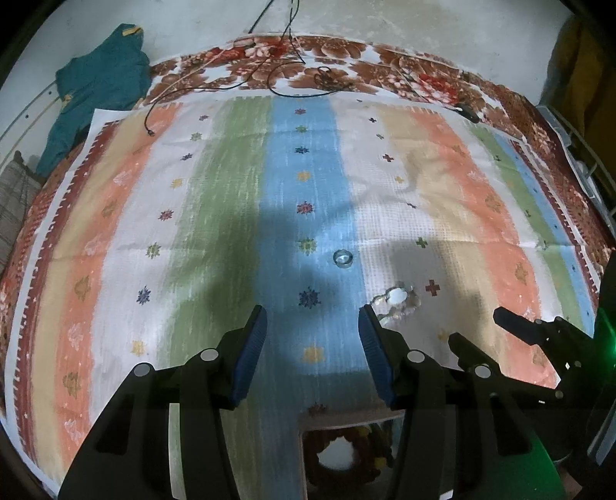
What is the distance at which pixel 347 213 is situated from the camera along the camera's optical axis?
0.286 metres

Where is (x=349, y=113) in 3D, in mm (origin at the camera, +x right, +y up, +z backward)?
(74, 280, -410)

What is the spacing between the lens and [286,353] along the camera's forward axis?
20.8 cm

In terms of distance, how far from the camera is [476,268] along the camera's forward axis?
261 mm

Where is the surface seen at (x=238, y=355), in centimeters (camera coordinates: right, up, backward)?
(-2.8, -3.8, -8.0)

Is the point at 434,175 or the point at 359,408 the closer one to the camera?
the point at 359,408

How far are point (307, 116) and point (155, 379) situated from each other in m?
0.450

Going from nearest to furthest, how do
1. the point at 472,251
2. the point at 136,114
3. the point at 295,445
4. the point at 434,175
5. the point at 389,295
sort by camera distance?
the point at 295,445
the point at 389,295
the point at 472,251
the point at 434,175
the point at 136,114

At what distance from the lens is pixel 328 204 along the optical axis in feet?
0.960

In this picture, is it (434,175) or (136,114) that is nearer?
(434,175)

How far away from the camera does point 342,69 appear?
0.514 meters

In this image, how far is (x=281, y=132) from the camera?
0.362m

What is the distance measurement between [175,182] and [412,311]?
0.358 m

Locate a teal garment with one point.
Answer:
(104, 85)

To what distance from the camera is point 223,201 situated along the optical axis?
0.287 m

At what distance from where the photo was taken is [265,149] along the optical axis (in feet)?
1.116

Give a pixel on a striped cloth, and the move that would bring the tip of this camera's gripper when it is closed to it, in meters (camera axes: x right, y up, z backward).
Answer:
(215, 215), offset (-0.120, 0.082, -0.145)

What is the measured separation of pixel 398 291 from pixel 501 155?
0.529m

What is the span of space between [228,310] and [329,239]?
0.443 ft

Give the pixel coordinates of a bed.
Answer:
(512, 99)
